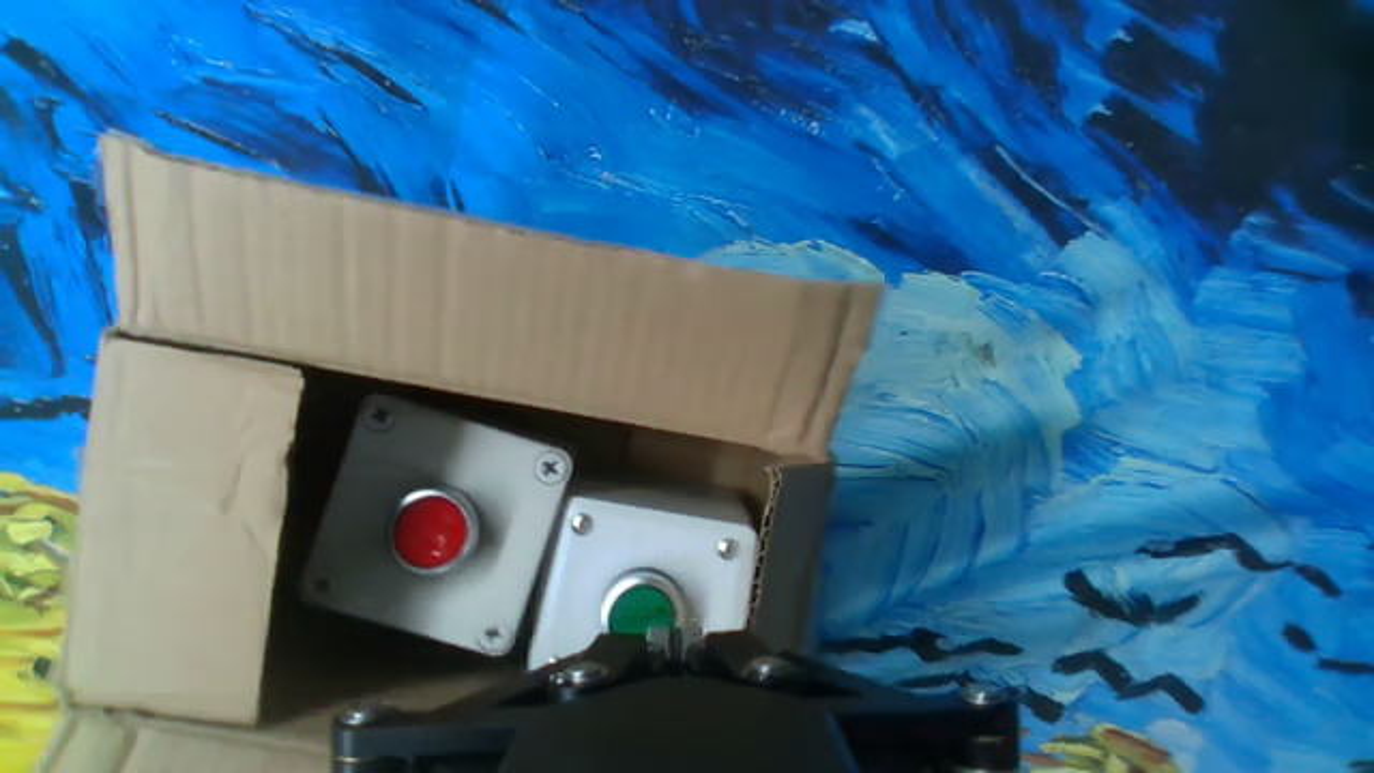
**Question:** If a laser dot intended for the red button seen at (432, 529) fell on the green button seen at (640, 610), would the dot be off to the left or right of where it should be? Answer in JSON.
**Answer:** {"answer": "right"}

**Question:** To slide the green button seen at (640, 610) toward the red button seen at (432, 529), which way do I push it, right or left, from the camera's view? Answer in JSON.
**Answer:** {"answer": "left"}

